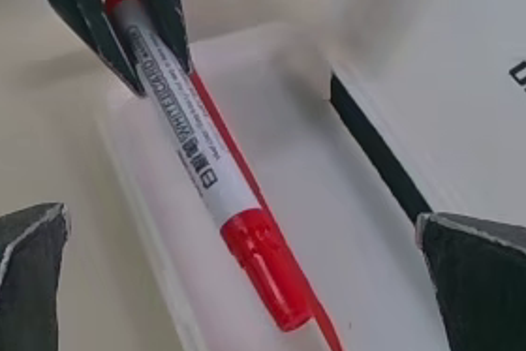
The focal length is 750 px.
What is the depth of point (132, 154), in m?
0.263
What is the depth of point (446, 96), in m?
0.243
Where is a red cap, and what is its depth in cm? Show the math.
Pixel: (254, 239)
Edges: (239, 215), (306, 321)
Size in the image = √((306 − 239)² + (321 − 215)²) = 125 px
Physical size ≈ 3.3 cm
Depth = focal length × physical size / size in the image = 750 × 3.3 / 125 = 19.8 cm
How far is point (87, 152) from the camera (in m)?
0.266
